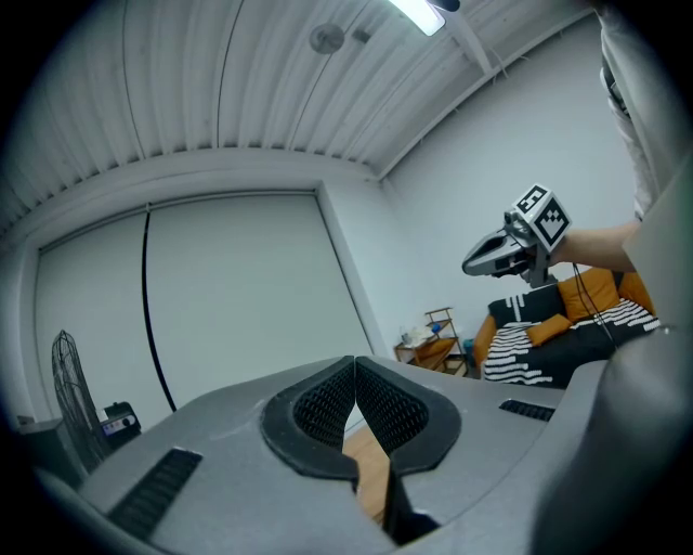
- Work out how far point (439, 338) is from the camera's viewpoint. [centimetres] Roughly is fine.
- 152 centimetres
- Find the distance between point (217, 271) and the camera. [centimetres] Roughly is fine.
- 107 centimetres
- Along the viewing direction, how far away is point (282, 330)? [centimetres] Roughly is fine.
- 121 centimetres
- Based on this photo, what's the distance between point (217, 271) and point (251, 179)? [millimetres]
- 917 millimetres
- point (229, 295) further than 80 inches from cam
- nope
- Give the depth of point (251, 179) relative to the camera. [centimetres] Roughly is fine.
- 128 centimetres
